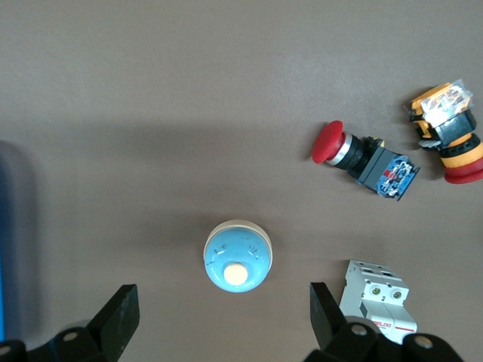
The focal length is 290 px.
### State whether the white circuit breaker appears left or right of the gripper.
Should be right.

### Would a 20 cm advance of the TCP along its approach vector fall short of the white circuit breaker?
No.

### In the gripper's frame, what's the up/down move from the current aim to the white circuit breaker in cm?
Around 4.3 cm down, I think.

